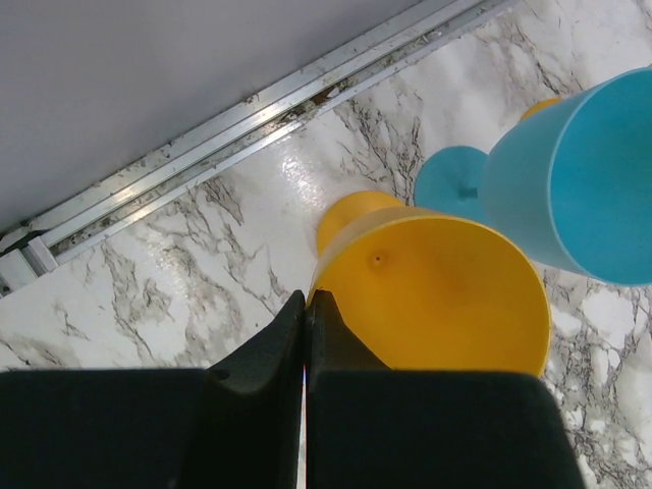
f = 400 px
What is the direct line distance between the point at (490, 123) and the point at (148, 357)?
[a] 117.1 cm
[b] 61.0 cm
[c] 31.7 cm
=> [c] 31.7 cm
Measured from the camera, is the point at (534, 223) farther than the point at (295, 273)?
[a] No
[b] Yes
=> [a] No
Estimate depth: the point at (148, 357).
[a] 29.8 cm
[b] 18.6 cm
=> [a] 29.8 cm
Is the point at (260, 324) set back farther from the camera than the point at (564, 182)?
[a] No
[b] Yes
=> [b] Yes
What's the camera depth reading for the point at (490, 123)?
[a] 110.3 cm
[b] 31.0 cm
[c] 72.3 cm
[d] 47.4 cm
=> [b] 31.0 cm
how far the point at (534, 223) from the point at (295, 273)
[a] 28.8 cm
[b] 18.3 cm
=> [b] 18.3 cm
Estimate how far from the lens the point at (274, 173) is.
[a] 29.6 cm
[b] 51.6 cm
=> [a] 29.6 cm
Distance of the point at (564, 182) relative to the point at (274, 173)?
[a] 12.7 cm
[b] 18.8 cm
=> [b] 18.8 cm
